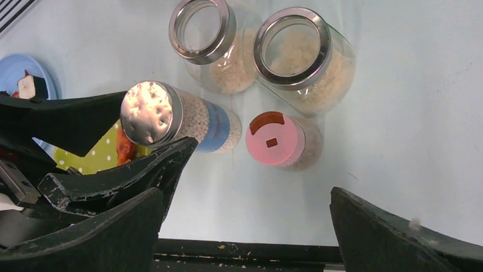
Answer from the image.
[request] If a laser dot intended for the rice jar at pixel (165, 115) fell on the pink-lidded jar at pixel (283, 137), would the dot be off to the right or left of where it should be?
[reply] Right
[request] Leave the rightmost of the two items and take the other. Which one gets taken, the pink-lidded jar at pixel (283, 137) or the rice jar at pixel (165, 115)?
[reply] The rice jar
